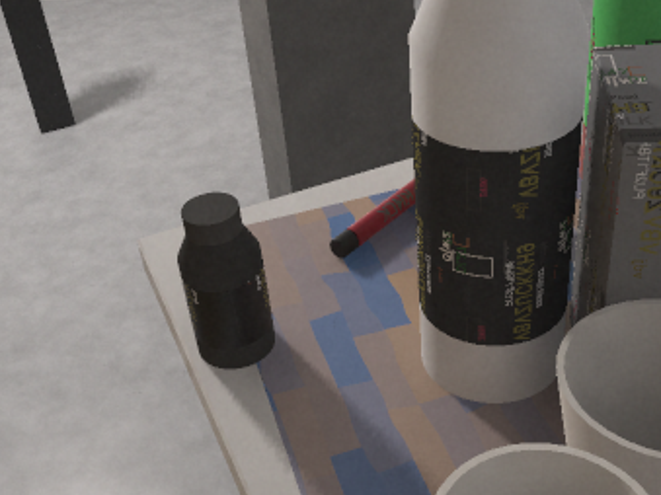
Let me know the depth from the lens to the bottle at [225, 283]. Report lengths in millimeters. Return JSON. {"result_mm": 480}
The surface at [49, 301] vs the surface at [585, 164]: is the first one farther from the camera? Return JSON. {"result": true}
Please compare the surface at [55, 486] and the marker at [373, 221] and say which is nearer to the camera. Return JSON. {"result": "marker at [373, 221]"}
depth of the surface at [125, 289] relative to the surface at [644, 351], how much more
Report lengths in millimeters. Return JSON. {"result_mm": 1547}
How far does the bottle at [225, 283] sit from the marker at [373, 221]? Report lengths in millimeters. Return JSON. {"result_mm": 147}
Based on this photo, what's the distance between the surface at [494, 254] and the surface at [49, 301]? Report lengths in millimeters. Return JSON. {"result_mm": 1662}
